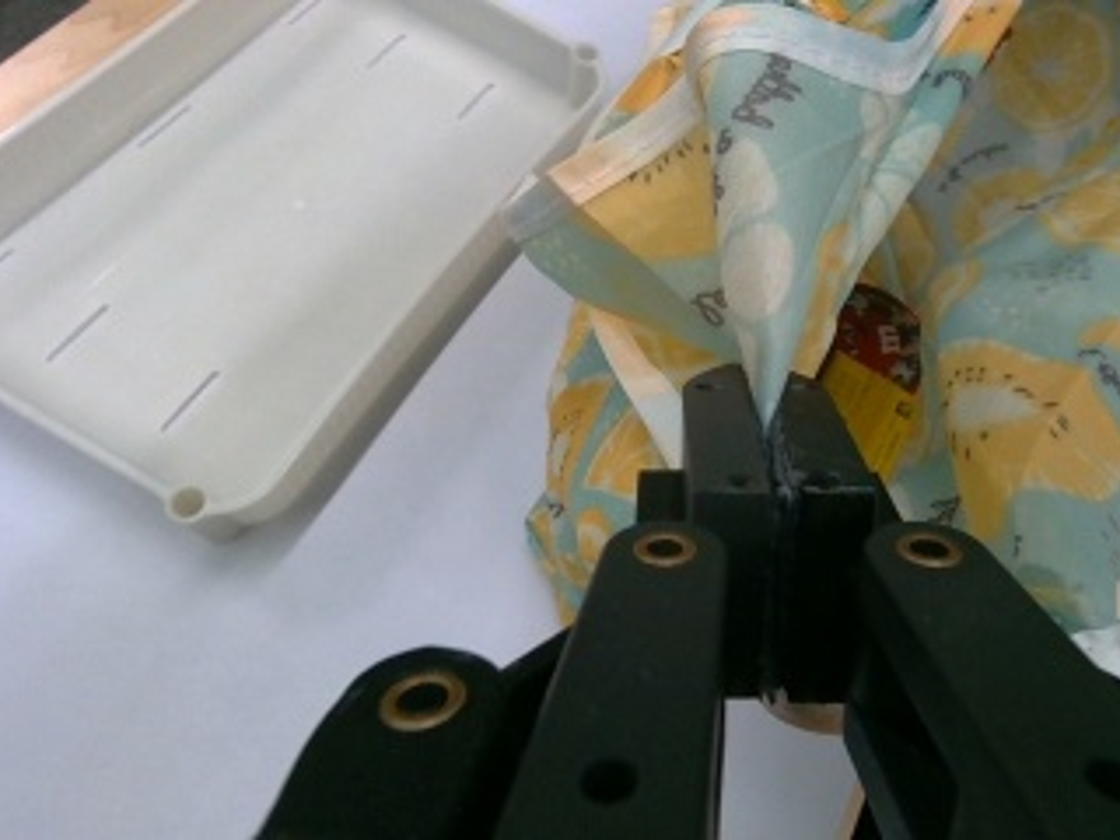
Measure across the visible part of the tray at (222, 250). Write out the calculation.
True span ≈ 21.3 cm
Edges: (97, 73), (440, 344)
Span in the image = √((440 − 97)² + (344 − 73)²) = 437 px
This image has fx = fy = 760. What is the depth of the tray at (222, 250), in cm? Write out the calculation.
Distance = focal length × true span / span in the image = 760 × 21.3 / 437 = 37.0 cm
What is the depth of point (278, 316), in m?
0.38
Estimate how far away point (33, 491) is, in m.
0.33
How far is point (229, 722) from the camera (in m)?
0.30
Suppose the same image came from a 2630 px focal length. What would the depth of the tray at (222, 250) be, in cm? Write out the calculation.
Distance = focal length × true span / span in the image = 2630 × 21.3 / 437 = 128.2 cm
